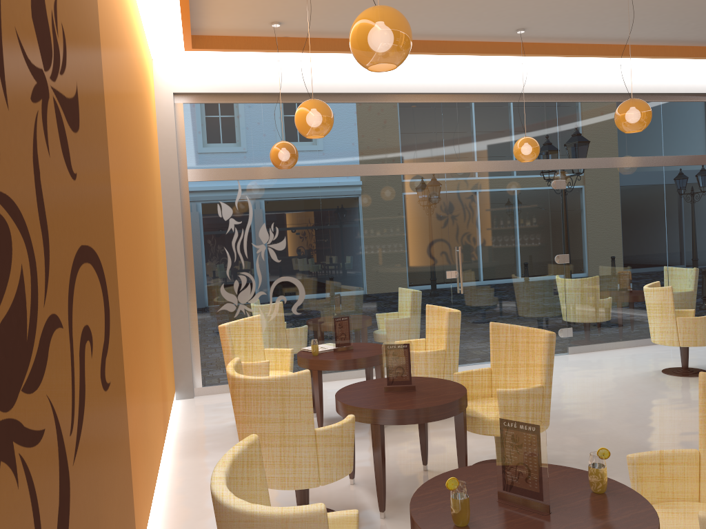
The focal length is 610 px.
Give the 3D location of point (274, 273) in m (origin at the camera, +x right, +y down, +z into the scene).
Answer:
(-0.95, 0.11, 7.32)

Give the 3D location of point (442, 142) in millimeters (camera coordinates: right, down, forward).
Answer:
(1137, -1559, 7788)

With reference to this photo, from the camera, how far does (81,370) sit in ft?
6.76

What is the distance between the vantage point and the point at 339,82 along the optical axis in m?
7.37

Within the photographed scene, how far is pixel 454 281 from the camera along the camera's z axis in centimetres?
787

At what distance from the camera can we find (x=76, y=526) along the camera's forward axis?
185 cm

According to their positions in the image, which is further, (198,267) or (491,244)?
(491,244)

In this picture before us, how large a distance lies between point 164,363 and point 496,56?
531cm

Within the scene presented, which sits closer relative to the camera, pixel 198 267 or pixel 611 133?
pixel 198 267

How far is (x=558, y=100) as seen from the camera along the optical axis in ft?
26.8

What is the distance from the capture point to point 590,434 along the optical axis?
502 cm

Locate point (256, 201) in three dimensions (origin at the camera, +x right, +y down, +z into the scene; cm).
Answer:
(-114, -75, 725)

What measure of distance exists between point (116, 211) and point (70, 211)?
115 centimetres

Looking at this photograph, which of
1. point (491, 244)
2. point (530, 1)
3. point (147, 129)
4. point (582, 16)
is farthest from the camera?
point (491, 244)

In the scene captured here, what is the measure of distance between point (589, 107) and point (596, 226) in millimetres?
1608

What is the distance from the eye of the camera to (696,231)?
28.6 ft

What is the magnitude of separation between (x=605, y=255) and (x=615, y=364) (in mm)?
1609

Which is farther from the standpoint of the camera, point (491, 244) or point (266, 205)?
point (491, 244)

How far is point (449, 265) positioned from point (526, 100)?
2425 mm

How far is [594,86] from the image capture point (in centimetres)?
819

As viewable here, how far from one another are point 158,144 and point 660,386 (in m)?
6.02

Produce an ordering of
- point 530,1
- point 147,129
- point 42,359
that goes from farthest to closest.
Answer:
point 530,1
point 147,129
point 42,359

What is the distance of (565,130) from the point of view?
26.9 feet
